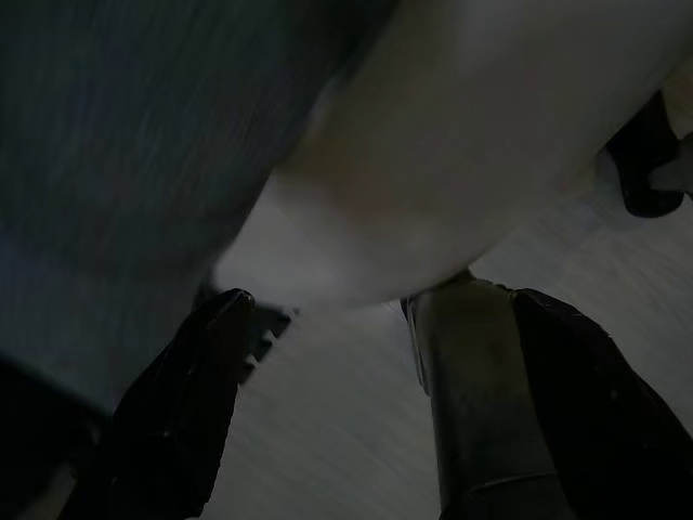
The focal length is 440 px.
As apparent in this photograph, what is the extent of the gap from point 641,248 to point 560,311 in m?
0.556

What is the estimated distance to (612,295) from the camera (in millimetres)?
562

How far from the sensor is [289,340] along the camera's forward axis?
0.621 metres

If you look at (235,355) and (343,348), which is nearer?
(235,355)

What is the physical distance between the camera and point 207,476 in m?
0.079

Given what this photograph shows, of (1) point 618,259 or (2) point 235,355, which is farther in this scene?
(1) point 618,259

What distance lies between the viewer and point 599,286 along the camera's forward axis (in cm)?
56.4

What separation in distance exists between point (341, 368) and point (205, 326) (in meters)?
0.559

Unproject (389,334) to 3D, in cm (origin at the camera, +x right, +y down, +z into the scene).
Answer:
(5.4, 10.5, 61.0)

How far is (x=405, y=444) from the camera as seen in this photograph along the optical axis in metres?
0.627

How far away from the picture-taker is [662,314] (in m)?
0.550

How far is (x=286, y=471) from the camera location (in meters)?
0.652

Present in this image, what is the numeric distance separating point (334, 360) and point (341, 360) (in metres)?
0.011

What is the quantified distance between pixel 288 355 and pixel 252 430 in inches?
5.34

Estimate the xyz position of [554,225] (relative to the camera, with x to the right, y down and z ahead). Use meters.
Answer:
(0.259, -0.040, 0.556)

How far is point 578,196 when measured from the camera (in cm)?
54.8

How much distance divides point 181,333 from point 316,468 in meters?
0.631

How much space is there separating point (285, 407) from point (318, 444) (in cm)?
7.1

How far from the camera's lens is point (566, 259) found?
0.563m

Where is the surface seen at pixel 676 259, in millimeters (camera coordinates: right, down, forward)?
(402, 2, 541)
